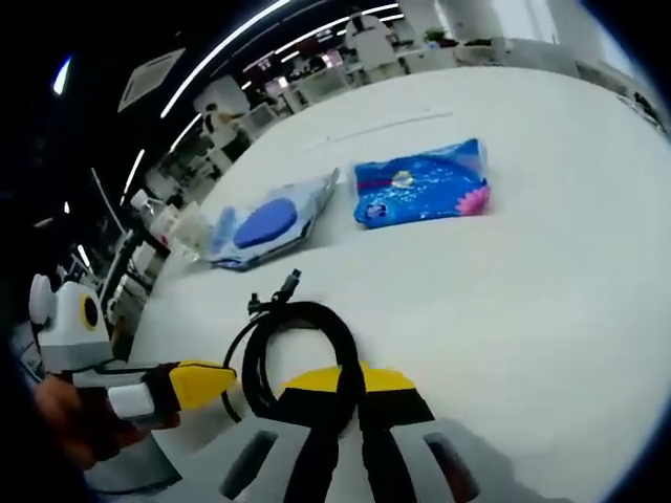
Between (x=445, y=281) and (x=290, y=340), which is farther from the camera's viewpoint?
(x=290, y=340)

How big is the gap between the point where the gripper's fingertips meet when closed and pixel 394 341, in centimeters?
2.2

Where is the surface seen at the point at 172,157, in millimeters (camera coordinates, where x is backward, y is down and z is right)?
(-3408, -2319, -3817)

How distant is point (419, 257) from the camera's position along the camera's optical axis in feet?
0.530

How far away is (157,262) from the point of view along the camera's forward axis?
1334 mm

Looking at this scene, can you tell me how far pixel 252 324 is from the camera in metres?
0.172

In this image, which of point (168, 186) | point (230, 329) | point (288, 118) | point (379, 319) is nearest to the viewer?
point (379, 319)

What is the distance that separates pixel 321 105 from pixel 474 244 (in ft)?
2.871

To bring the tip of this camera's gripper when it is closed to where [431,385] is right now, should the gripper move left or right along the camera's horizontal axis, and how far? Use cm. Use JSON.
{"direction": "right", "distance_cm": 3.8}

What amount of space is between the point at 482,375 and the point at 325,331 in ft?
0.350

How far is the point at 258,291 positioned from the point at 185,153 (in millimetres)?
5304

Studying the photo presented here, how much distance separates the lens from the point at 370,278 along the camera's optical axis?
0.170 m

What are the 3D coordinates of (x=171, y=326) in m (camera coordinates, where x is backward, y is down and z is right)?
(-0.273, 0.105, -0.285)

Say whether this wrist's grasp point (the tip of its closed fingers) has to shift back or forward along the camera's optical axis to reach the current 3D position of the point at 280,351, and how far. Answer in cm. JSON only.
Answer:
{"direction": "forward", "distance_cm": 3.7}

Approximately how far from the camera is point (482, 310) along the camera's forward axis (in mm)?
119

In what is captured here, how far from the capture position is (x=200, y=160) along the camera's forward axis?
3.030 metres

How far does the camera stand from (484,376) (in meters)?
0.096

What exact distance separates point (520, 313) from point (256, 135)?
10.097 feet

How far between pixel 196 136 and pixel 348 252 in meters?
5.257

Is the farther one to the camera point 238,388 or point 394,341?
point 238,388

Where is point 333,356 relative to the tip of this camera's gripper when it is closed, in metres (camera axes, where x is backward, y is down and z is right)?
(-0.017, 0.010, -0.019)

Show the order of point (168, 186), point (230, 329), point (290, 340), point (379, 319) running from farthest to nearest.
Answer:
point (168, 186)
point (230, 329)
point (290, 340)
point (379, 319)

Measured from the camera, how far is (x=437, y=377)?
0.357 feet

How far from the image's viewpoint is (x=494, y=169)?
0.178m

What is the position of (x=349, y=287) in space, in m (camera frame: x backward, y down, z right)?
(-0.174, 0.020, 0.003)

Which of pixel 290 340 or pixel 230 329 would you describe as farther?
pixel 230 329

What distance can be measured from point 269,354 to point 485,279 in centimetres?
17.5
